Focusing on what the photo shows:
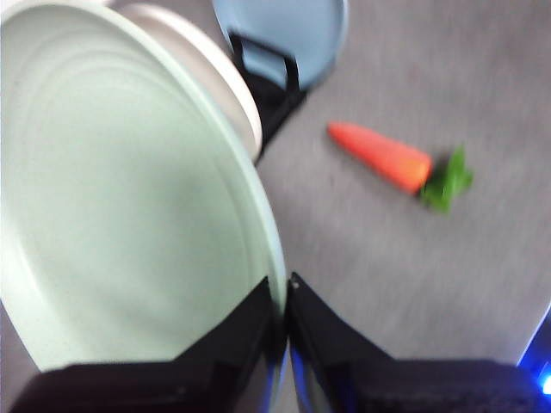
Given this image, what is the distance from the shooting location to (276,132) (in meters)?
0.510

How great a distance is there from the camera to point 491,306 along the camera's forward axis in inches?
15.39

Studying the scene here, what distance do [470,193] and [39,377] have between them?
0.453 meters

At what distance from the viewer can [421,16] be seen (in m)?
0.534

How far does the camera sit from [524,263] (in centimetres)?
39.8

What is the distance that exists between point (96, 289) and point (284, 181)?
31.1cm

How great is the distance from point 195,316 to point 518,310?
347 millimetres

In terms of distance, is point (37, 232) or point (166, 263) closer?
point (166, 263)

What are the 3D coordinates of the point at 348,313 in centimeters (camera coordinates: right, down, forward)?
(7.1, 11.3, 41.6)

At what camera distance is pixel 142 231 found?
0.177 m

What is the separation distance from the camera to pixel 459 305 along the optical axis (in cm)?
39.7

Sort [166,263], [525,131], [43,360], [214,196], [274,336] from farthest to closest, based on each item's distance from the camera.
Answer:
[525,131] > [43,360] > [166,263] > [214,196] > [274,336]

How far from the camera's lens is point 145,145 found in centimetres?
15.8

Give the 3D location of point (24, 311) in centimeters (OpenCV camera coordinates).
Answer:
(-13.8, 5.6, 21.1)

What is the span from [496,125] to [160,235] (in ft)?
1.406

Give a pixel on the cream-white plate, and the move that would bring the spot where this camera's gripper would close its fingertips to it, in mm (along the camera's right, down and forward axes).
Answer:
(211, 82), offset (-74, -159, 282)

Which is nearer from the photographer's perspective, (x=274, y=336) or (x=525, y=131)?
(x=274, y=336)

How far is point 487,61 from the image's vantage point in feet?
1.599
